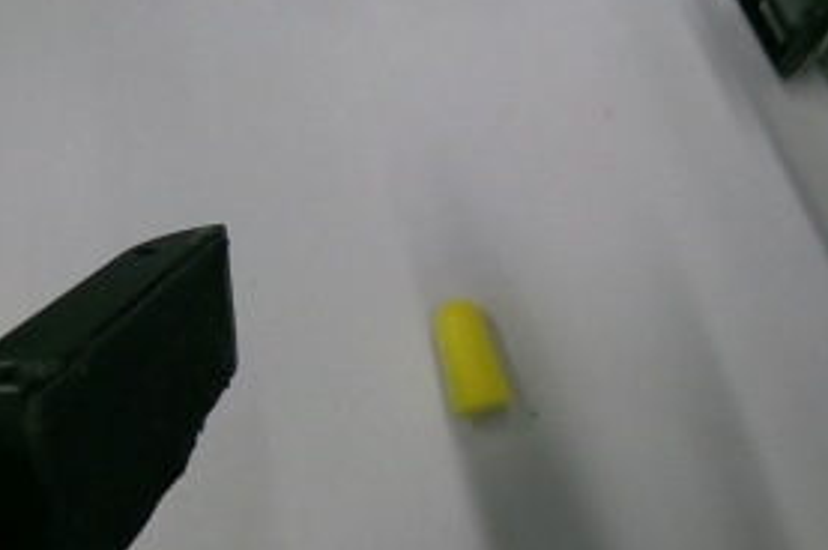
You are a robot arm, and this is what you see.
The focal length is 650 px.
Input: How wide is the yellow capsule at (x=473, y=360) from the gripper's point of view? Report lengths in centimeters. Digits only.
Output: 1.1
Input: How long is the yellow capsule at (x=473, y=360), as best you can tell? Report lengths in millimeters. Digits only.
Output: 25
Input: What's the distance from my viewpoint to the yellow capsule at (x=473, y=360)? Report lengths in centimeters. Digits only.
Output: 13.5
